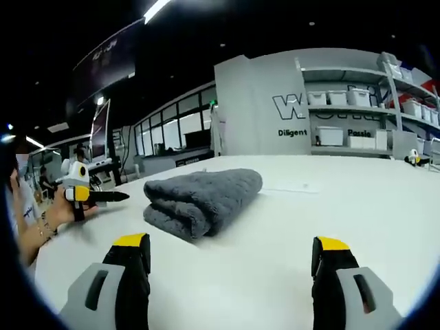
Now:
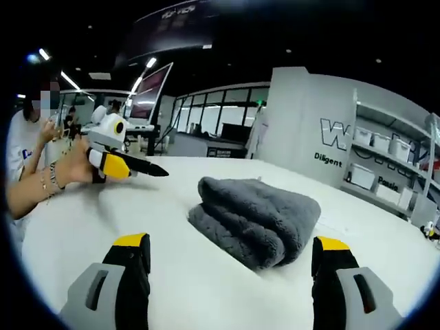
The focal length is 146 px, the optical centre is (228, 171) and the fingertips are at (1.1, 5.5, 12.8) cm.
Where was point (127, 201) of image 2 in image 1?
[103, 223]
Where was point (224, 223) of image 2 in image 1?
[164, 211]
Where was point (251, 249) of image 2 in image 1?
[182, 224]
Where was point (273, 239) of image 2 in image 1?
[191, 209]
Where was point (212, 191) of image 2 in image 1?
[153, 191]
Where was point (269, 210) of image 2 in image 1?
[188, 188]
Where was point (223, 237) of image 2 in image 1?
[165, 222]
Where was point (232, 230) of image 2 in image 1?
[170, 214]
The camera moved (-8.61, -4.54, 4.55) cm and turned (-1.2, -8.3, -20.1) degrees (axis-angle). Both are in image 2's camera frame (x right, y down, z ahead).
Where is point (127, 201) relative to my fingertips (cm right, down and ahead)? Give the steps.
In image 1: (103, 223)
Lens distortion: too large to triangulate
Depth by eye: about 22.2 cm
Right of the camera: about -18.9 cm
Down from the camera: about 5.5 cm
From the fingertips = (right, down, depth) - fingertips = (-18.9, 5.5, 22.2) - (1.1, 5.5, 12.8) = (-20.0, 0.0, 9.4) cm
Between the fingers? no
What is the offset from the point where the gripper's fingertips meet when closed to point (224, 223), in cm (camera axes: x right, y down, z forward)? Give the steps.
In image 1: (164, 211)
Lens distortion: too large to triangulate
Depth by eye: about 19.8 cm
Right of the camera: about -0.5 cm
Down from the camera: about 7.3 cm
From the fingertips = (right, down, depth) - fingertips = (-0.5, 7.3, 19.8) - (1.1, 5.5, 12.8) = (-1.6, 1.8, 7.0) cm
Between the fingers? no
